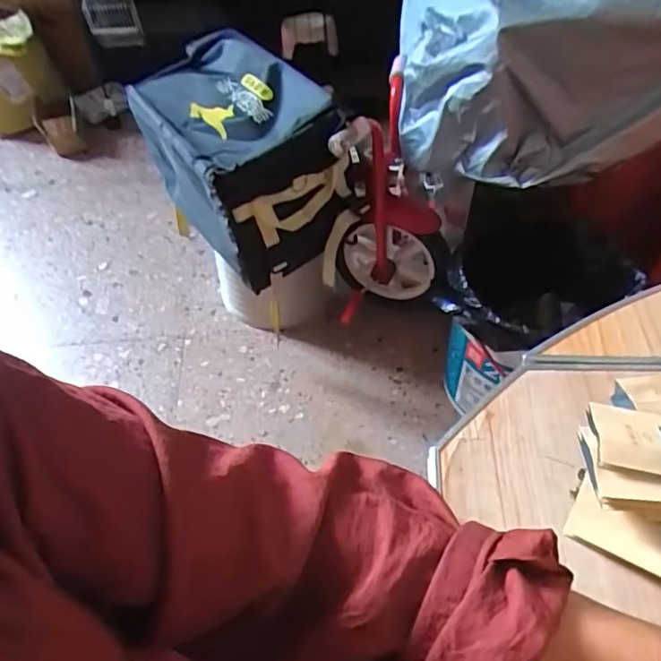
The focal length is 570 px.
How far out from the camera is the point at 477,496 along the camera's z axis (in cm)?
36.7

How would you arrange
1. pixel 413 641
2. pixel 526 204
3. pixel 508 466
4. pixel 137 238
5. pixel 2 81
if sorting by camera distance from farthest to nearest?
pixel 2 81
pixel 137 238
pixel 526 204
pixel 508 466
pixel 413 641

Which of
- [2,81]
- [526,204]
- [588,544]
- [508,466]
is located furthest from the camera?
[2,81]

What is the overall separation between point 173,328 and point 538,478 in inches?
45.93

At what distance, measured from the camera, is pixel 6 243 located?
1.650 metres

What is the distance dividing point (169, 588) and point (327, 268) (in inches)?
35.99

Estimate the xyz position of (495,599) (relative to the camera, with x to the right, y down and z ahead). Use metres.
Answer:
(0.077, 0.125, 0.268)

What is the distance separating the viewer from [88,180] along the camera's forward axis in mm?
1812

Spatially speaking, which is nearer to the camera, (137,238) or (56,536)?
(56,536)

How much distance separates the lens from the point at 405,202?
3.888ft

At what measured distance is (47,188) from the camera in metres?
1.757

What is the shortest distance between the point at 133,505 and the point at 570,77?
0.917 meters

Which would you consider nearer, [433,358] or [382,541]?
[382,541]

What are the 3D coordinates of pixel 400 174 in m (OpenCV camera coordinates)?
(0.139, -0.310, 1.139)

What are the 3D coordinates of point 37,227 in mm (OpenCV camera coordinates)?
(-852, -298, 1669)

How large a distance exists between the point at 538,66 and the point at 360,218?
40.3 cm

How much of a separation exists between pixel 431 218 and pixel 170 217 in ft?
2.681

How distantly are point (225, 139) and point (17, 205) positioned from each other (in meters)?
1.031

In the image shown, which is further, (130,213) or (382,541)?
(130,213)

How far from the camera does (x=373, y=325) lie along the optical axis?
1.350 m

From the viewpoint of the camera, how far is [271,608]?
282mm

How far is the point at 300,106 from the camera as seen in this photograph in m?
0.984

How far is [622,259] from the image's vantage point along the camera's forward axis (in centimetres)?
111.6
